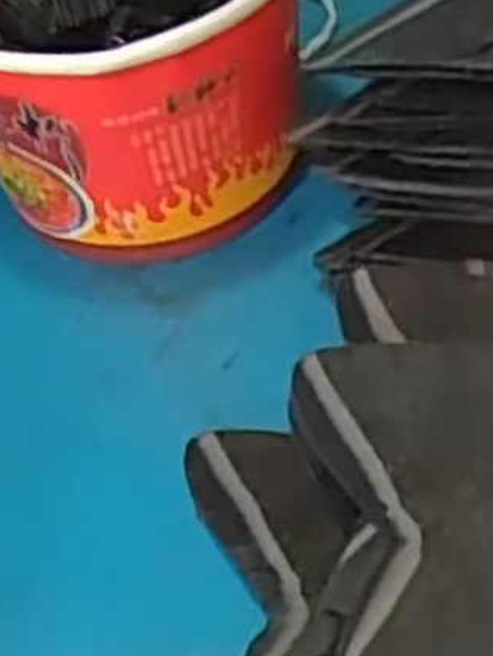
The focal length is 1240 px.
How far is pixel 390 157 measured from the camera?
31.7cm

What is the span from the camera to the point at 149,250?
37.9 cm

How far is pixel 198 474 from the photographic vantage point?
12.82 inches

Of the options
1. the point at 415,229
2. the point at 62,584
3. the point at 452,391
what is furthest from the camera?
the point at 415,229

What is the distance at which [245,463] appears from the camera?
1.058 feet

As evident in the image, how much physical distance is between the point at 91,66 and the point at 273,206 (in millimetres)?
86

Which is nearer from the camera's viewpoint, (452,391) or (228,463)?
(452,391)

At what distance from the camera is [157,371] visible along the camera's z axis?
1.166 ft

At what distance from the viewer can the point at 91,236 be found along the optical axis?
0.378 m

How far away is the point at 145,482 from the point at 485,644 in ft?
0.385

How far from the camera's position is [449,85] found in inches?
11.62

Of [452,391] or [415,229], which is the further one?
[415,229]

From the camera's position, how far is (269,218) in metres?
0.387

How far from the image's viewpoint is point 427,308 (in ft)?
1.012

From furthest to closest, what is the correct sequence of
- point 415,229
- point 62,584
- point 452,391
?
point 415,229 → point 62,584 → point 452,391

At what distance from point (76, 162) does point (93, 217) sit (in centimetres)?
2.3

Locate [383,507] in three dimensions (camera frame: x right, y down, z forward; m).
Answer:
(0.031, 0.040, 0.273)

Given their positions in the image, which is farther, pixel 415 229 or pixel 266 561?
pixel 415 229

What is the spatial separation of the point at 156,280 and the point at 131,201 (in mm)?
27

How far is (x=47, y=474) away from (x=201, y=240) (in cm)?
8.8

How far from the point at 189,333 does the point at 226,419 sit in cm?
3.6

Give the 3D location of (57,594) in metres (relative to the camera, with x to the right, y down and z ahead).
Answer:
(-0.048, 0.067, 0.316)

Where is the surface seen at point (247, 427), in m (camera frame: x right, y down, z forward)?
(0.000, 0.027, 0.335)
